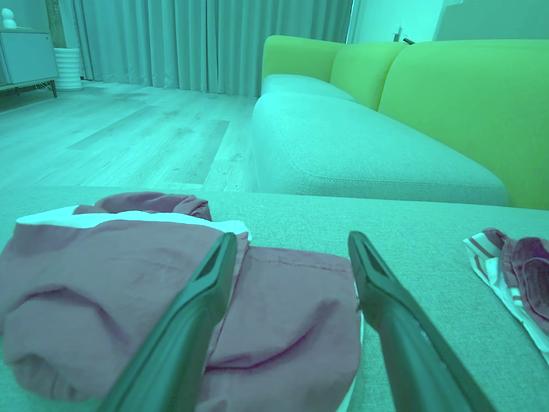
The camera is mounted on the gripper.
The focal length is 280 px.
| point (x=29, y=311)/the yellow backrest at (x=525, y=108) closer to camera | point (x=29, y=311) |
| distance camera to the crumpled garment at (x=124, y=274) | 149 millimetres |
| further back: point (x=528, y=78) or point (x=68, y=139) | point (x=68, y=139) |
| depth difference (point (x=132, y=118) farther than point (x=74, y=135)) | 417 millimetres |
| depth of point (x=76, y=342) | 114 millimetres |
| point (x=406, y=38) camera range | 1724 millimetres |
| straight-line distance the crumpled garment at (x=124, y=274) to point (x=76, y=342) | 40 millimetres |
